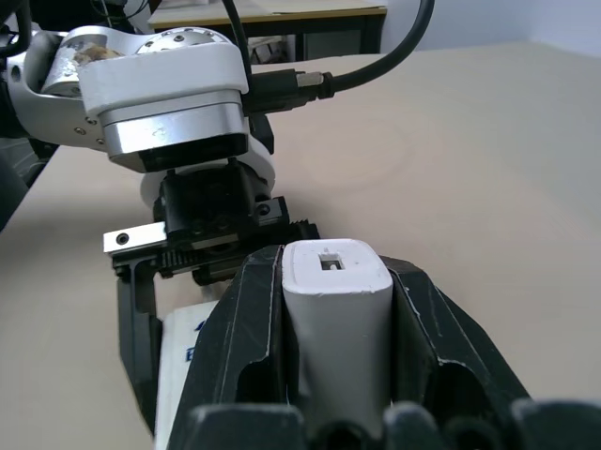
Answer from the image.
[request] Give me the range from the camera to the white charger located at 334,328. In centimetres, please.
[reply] 6.9 cm
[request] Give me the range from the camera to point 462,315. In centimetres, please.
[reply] 6.6 cm
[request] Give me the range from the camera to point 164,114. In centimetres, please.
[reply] 10.8 cm
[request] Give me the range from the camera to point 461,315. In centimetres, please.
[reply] 6.6 cm
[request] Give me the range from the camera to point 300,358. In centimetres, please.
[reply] 7.1 cm
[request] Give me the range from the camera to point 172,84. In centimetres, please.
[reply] 10.6 cm
